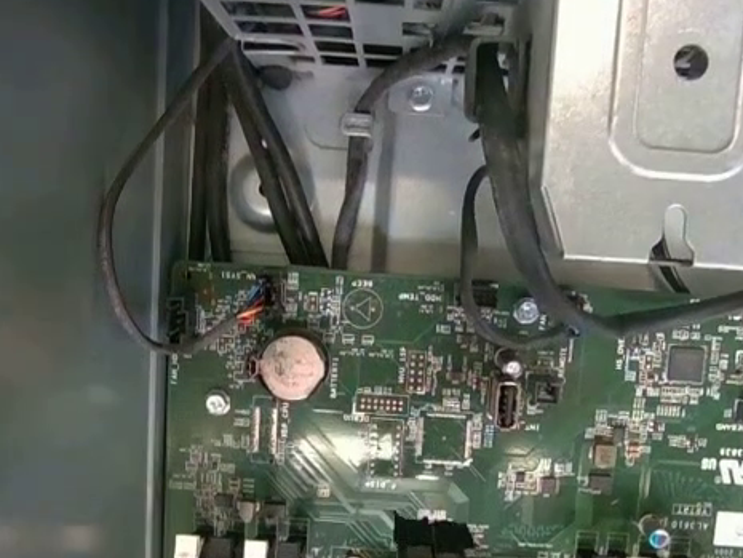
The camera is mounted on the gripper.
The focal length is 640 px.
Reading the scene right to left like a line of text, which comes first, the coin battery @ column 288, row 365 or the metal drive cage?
the metal drive cage
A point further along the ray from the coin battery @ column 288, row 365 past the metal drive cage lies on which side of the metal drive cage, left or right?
right
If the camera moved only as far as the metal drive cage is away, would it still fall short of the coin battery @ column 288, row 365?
yes
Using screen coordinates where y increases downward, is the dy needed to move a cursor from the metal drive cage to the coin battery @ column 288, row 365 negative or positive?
positive
